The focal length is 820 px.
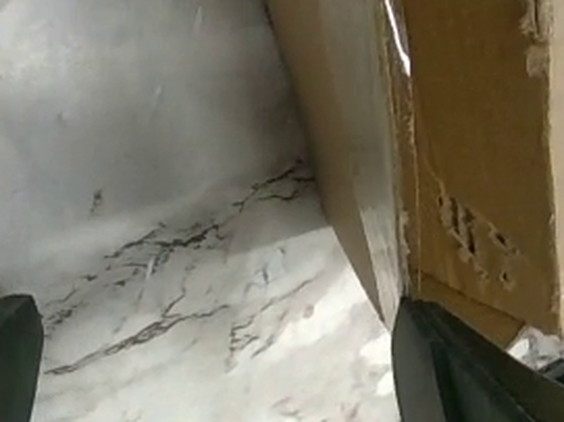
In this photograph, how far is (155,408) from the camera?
0.192 meters

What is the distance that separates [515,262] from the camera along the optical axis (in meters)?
0.158

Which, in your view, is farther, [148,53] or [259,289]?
[259,289]

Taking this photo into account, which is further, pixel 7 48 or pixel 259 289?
pixel 259 289

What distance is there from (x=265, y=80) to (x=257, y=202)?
0.029 meters

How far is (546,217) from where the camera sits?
0.475ft

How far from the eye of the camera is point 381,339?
0.834ft

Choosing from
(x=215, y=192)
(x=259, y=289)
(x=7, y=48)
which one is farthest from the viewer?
(x=259, y=289)

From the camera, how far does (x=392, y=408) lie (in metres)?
0.276

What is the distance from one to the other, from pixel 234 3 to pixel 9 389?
8.6 centimetres

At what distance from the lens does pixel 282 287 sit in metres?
0.209

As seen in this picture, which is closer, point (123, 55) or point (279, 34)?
point (123, 55)

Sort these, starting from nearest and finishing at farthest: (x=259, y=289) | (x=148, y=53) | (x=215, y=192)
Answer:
(x=148, y=53) → (x=215, y=192) → (x=259, y=289)

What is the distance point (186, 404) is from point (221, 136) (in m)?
0.069

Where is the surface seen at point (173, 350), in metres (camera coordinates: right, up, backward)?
(-0.025, -0.033, -0.190)

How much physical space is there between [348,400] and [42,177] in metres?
0.140

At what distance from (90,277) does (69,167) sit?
2.5 centimetres

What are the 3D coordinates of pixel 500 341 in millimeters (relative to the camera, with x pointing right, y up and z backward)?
(46, -28, -173)

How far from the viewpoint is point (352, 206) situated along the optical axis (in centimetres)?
17.9

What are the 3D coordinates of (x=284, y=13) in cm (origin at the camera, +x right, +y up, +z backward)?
(0.0, 3.9, -16.2)

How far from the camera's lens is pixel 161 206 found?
17.1 cm

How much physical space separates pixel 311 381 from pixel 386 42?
13.2cm

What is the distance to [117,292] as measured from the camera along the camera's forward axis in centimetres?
17.1
